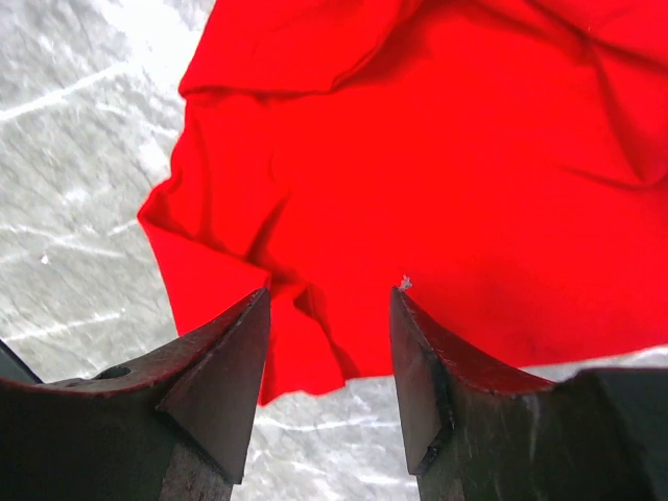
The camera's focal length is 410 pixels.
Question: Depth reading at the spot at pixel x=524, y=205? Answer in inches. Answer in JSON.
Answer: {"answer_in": 7.7}

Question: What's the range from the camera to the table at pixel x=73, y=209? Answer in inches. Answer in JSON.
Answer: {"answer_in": 9.2}

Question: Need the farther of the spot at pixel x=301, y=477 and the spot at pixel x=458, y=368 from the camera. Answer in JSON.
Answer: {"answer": "spot at pixel x=301, y=477"}

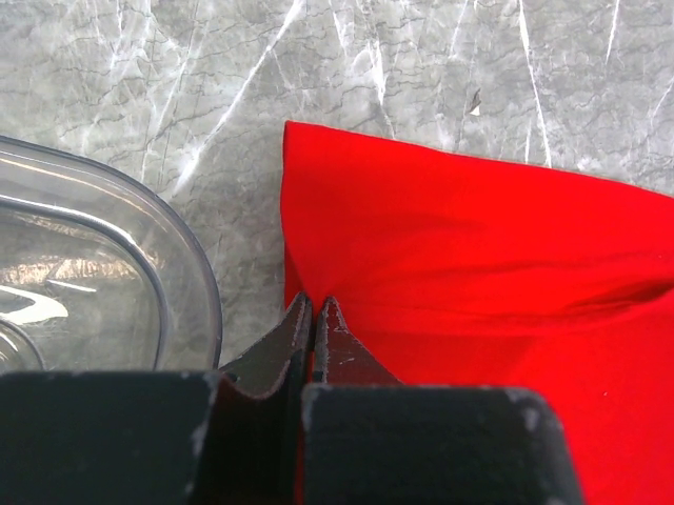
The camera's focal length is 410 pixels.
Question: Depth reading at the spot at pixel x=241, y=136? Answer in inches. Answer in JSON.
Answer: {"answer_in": 7.6}

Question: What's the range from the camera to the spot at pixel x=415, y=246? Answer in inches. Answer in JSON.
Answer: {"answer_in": 8.5}

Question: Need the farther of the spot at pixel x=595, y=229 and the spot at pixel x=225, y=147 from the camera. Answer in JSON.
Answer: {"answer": "spot at pixel x=595, y=229"}

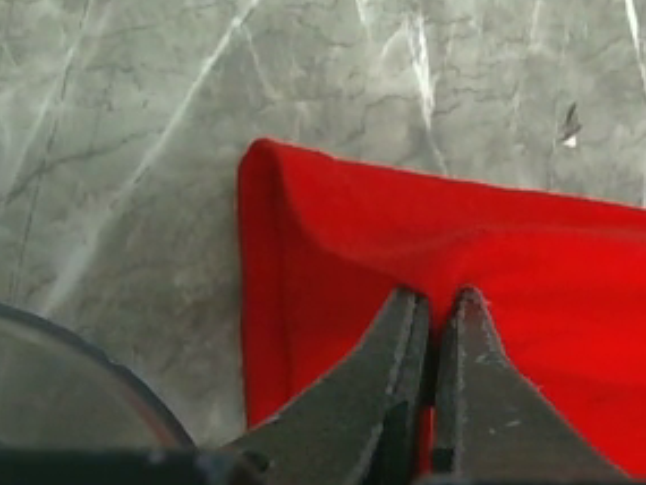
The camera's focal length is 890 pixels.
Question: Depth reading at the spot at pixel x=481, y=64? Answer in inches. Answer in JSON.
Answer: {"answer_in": 10.3}

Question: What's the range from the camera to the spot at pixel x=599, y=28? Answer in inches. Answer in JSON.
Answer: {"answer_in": 11.4}

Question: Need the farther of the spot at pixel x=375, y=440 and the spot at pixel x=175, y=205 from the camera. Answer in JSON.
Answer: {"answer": "spot at pixel x=175, y=205"}

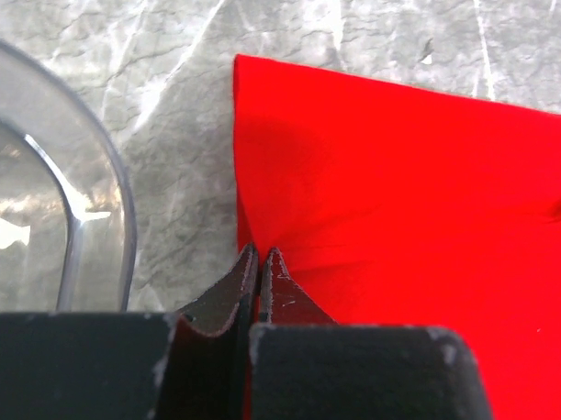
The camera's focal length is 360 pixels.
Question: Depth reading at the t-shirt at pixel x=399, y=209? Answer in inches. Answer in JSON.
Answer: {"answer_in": 7.7}

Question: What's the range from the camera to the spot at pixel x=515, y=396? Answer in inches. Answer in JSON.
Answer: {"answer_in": 9.4}

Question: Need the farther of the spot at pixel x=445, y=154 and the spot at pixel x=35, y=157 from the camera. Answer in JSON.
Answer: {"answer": "spot at pixel x=445, y=154"}

